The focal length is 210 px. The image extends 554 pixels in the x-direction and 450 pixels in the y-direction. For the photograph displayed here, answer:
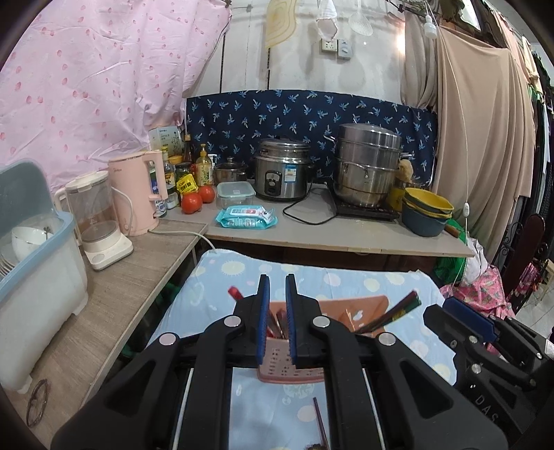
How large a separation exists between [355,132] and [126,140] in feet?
2.94

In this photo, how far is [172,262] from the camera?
47.1cm

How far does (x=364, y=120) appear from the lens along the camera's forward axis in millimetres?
966

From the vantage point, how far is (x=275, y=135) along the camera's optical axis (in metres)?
1.07

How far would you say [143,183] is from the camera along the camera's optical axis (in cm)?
53.3

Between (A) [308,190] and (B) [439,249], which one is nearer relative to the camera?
(B) [439,249]

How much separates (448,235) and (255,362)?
1.04m

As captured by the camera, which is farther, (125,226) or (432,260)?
(432,260)

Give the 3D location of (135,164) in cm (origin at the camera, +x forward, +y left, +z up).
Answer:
(49.3, 40.4, 17.0)

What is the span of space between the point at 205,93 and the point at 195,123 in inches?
8.34

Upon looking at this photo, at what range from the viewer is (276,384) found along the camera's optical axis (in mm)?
274

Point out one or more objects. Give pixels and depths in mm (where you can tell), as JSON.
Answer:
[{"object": "pink perforated utensil basket", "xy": [294, 376], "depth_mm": 267}, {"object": "rice cooker", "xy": [280, 170], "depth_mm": 852}, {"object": "dish rack", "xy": [38, 249]}, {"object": "light blue cloth", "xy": [380, 279], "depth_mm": 522}, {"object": "steel steamer pot", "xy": [369, 162], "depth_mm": 718}, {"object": "wipes pack", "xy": [246, 219], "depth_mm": 694}]

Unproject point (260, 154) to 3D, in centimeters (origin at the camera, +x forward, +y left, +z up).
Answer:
(87.4, 7.1, 29.7)

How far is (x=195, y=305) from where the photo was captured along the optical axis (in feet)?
1.33

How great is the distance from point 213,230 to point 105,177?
0.39 metres

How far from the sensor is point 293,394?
0.844 feet

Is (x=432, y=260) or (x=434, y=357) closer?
(x=434, y=357)

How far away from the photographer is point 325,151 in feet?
3.57
